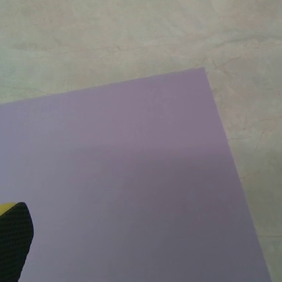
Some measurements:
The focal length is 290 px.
- fingertip plane to the paper at column 105, row 180 (millimeters): 76
- L/R of the paper at column 105, row 180 w.r.t. gripper: left
